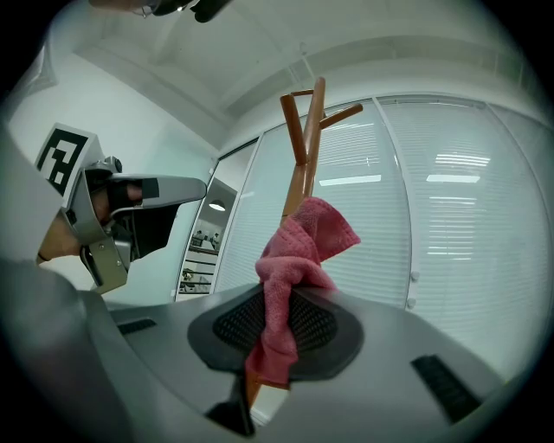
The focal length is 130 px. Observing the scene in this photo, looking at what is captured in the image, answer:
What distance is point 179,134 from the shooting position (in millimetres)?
1158

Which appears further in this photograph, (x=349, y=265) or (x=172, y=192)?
(x=349, y=265)

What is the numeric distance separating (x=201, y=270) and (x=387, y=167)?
2.351m

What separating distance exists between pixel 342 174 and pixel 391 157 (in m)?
0.257

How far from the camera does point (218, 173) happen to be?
1764mm

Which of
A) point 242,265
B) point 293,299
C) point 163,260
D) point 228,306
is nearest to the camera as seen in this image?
point 228,306

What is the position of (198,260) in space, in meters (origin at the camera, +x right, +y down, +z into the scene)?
(-1.252, 0.629, 1.834)

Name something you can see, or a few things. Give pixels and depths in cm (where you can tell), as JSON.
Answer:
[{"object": "pole", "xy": [301, 173]}, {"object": "cloth", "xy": [294, 260], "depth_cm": 9.7}]

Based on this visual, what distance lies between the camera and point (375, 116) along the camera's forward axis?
0.537 metres

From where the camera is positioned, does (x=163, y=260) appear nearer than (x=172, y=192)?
No

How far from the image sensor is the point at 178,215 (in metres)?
1.246

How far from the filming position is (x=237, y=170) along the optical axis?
2008 millimetres

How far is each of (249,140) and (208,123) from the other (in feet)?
3.232

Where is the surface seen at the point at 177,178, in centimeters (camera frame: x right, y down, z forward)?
(-10.4, -4.3, 11.1)

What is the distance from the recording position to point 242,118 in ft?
5.209

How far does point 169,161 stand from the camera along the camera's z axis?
3.653ft

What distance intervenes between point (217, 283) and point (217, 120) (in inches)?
85.71

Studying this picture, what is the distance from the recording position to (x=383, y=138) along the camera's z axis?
19.41 inches
